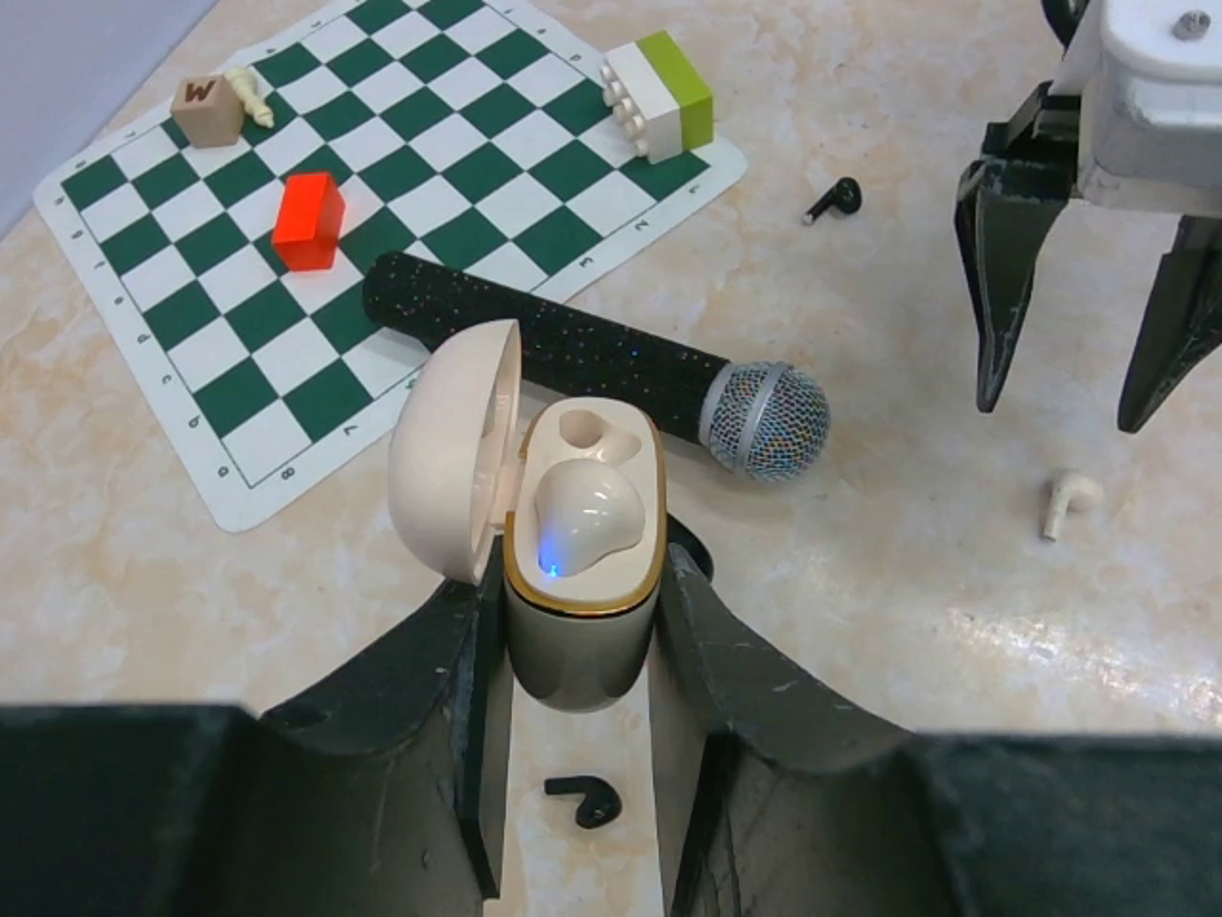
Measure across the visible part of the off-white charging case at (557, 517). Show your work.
Physical size ≈ 4.9 cm
Edges: (428, 362), (650, 629)
Size in pixels = √((650 - 428)² + (629 - 362)²) = 347 px
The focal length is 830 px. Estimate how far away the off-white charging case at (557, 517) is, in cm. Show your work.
Depth = focal length × physical size / size in pixels = 830 × 4.9 / 347 = 11.7 cm
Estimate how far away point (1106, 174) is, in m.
0.17
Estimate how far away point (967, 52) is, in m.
0.47
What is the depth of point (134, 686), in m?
0.36
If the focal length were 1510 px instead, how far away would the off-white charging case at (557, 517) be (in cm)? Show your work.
Depth = focal length × physical size / size in pixels = 1510 × 4.9 / 347 = 21.3 cm
